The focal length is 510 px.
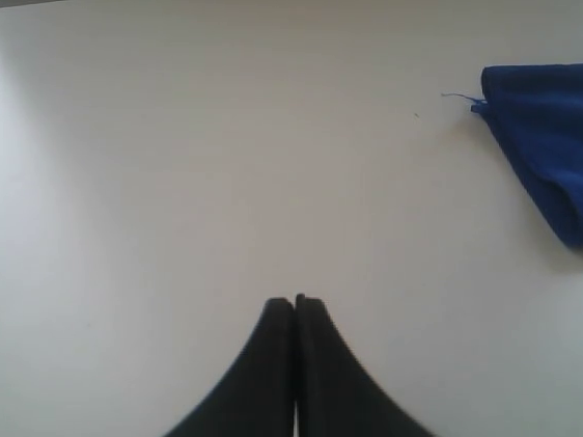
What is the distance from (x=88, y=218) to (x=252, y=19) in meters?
0.317

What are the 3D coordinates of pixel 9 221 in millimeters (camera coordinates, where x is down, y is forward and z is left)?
(2, 334, 183)

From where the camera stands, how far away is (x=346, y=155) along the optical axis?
364 mm

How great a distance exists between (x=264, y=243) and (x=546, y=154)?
192 mm

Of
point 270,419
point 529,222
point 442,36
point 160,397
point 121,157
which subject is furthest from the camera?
point 442,36

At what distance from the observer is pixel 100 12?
0.582m

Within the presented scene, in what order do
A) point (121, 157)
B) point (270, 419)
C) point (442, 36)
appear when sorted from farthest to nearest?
point (442, 36) → point (121, 157) → point (270, 419)

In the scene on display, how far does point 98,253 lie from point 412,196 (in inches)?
7.80

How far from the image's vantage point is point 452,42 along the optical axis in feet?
1.560

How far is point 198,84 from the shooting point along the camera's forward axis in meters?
0.452

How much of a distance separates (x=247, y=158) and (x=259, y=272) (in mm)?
110

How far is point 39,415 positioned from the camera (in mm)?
235

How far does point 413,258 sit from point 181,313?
13.2 centimetres

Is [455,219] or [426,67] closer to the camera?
[455,219]

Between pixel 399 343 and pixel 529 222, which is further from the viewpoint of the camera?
pixel 529 222

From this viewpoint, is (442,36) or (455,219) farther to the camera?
(442,36)

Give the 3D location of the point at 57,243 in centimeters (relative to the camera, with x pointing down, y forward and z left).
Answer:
(1.5, 31.6, 14.4)

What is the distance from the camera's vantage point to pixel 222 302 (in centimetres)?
27.6

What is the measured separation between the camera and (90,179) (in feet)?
1.189

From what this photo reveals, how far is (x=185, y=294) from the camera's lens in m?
0.281

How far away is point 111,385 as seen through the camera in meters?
0.244

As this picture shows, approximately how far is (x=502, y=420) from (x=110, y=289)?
0.677 feet

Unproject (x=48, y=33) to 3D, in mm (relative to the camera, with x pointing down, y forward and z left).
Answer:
(-201, 550, 264)
